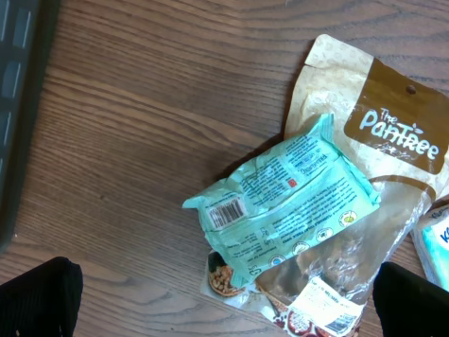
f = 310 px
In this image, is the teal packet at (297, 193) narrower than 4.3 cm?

no

